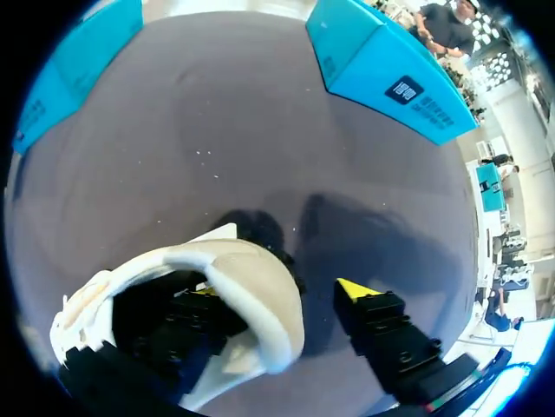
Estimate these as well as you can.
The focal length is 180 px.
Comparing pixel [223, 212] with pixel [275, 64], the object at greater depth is pixel [275, 64].
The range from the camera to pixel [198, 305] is 72 millimetres.
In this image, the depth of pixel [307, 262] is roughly 177 millimetres.
